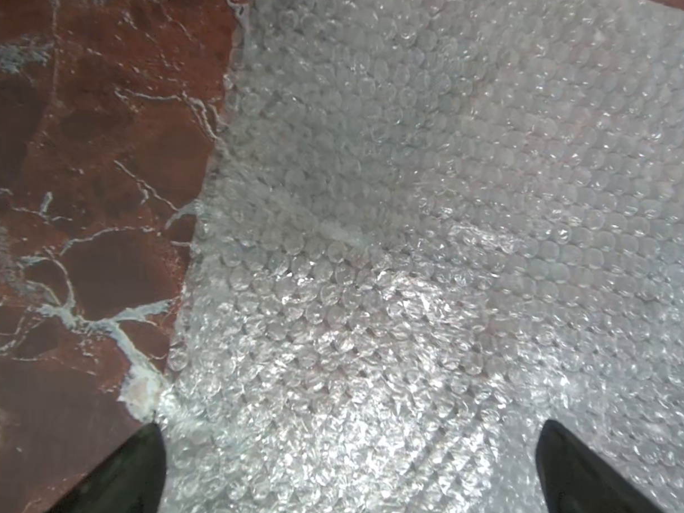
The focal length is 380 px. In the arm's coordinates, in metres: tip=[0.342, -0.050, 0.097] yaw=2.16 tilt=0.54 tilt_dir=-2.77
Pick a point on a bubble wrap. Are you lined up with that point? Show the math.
Bubble wrap: pixel (453, 180)
Spot straight below the gripper: (326, 350)
Gap right in the image ≈ 0.061 m
Gap up in the image ≈ 0.076 m
Image right, in the arm's axes = (cos(yaw), sin(yaw)) = (cos(2.16), sin(2.16)) = (-0.556, 0.831)
Image up, in the arm's axes = (-sin(yaw), cos(yaw)) = (-0.831, -0.556)
Move = gap right × image right + gap up × image up = 0.061 × (-0.556, 0.831) + 0.076 × (-0.831, -0.556) = (-0.097, 0.008) m
Goal = tip + move = (0.342, -0.050) + (-0.097, 0.008) = (0.245, -0.042) m
Distance to move = √((-0.097)² + 0.008²) = 0.097 m
Lined up (within 0.02 m)? 0.097 ≥ 0.02, so no
